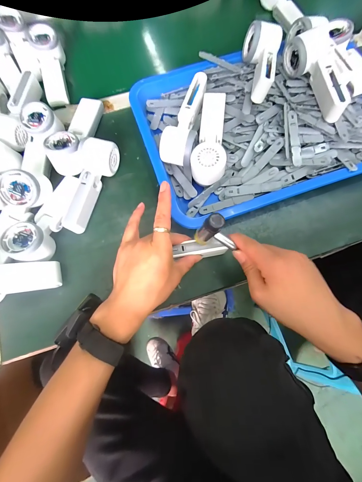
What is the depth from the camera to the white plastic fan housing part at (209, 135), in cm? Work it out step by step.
Opposite edges: (208, 92), (208, 186)
Real span parallel to the image plane ≈ 16.3 cm
Span in pixels = 186 - 92 = 94 px
Focal length ≈ 220 px
Depth = focal length · real span / span in pixels = 220 · 16.3 / 94 = 38.1 cm
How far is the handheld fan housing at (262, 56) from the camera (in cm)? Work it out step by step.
Opposite edges: (268, 22), (253, 102)
Real span parallel to the image plane ≈ 14.8 cm
Span in pixels = √((268 - 253)² + (102 - 22)²) = 81 px
Depth = focal length · real span / span in pixels = 220 · 14.8 / 81 = 40.2 cm
